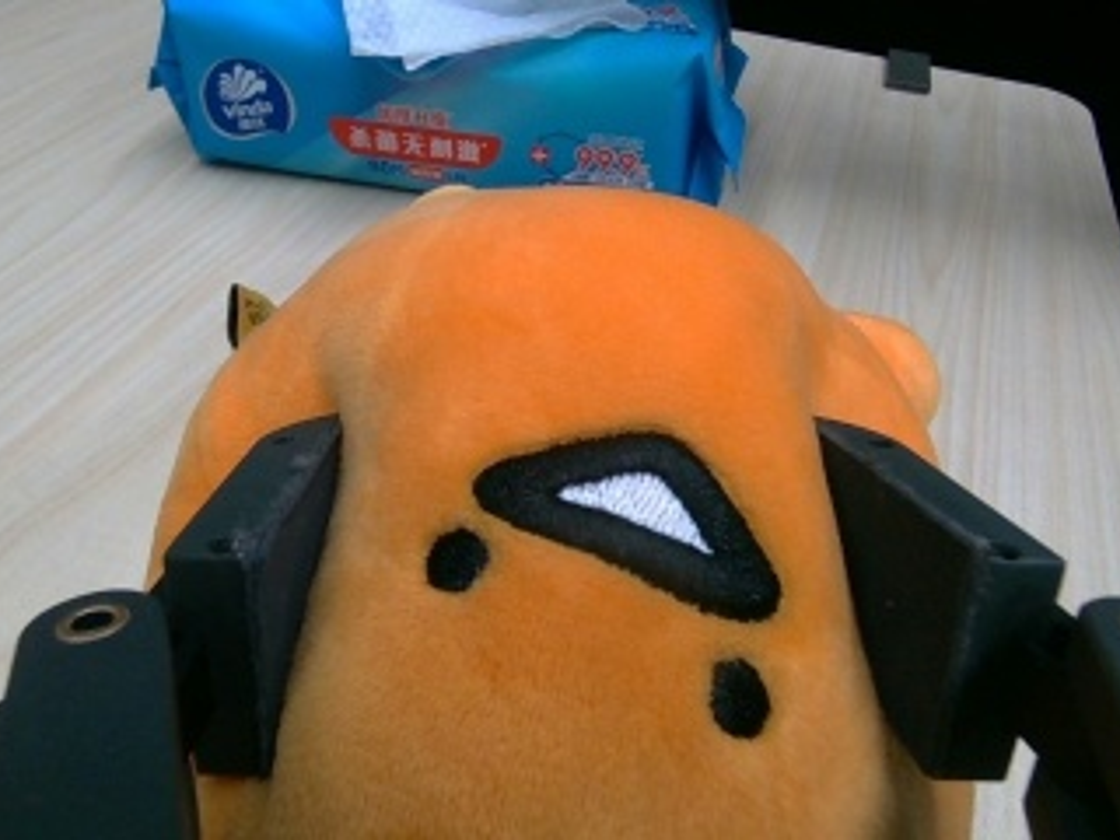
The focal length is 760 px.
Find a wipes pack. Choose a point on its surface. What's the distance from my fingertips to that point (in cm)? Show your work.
Where the fingertips would meet: at (568, 470), depth ≈ 11.4 cm
Wipes pack: at (600, 106), depth ≈ 24.7 cm
Forward = object depth - fingertip depth = 24.7 - 11.4 = 13.3 cm
Right of the fingertips ≈ 2.2 cm
Down from the fingertips ≈ -11.0 cm
Distance = √(forward² + right² + down²) = √(13.3² + 2.2² + (-11.0)²) = 17.4 cm
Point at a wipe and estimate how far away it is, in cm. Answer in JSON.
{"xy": [418, 40], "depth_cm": 23.2}
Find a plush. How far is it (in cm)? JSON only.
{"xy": [582, 673], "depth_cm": 7.2}
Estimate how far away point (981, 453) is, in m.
0.207
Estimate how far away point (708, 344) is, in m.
0.084
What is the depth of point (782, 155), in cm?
31.9
